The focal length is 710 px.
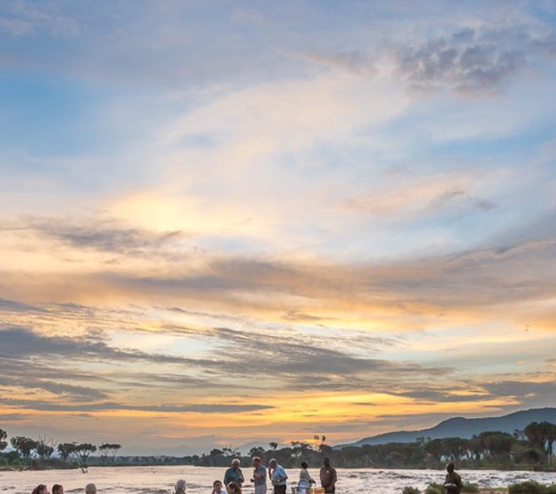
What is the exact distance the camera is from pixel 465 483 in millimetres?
46573

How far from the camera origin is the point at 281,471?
21366 mm

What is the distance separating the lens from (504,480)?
62.2 m

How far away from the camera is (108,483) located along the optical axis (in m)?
65.2

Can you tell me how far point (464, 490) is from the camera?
38475 millimetres

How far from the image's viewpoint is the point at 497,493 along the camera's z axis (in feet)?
122

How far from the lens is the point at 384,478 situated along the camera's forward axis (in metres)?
78.4

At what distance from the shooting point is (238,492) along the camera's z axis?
1855 centimetres

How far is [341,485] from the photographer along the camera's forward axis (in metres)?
61.2
